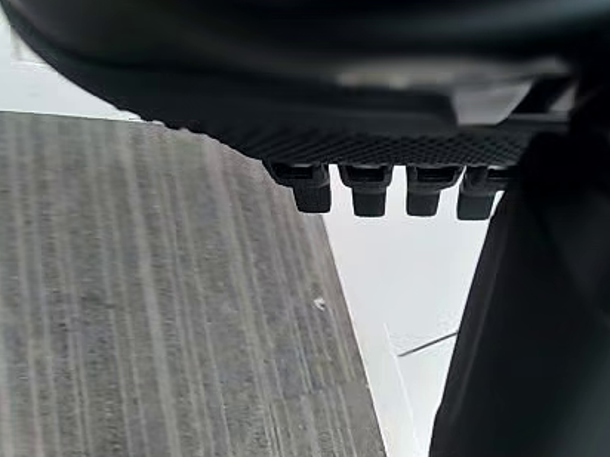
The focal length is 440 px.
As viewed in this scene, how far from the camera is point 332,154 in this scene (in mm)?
87

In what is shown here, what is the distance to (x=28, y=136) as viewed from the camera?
2.149 ft

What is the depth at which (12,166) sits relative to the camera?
63.1 centimetres

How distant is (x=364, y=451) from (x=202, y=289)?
330 millimetres

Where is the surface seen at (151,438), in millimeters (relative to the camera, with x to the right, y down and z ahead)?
(-177, 248, 546)

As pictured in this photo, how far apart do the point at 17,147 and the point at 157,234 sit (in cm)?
19.4

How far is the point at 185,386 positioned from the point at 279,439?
5.51 inches

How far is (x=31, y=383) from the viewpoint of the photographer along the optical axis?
53.4 centimetres

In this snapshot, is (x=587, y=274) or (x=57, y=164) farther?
(x=57, y=164)

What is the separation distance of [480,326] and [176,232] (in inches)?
25.15

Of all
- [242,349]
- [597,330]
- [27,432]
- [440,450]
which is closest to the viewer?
[597,330]

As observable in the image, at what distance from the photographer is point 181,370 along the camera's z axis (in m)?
0.588

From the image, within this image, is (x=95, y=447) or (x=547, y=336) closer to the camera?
(x=547, y=336)

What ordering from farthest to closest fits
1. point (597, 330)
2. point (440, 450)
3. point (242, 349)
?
point (242, 349) → point (440, 450) → point (597, 330)

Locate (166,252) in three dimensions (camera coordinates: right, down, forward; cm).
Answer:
(-18.5, 3.4, 64.9)

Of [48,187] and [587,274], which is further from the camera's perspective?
[48,187]

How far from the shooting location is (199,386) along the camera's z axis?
587 mm

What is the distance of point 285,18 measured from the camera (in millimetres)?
49

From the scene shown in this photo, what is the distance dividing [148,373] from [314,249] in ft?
0.973

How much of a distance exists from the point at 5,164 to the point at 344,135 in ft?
2.204

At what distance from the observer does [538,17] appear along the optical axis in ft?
0.139

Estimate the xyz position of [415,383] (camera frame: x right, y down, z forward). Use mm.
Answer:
(145, 207, 564)

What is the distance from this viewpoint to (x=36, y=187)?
0.629m
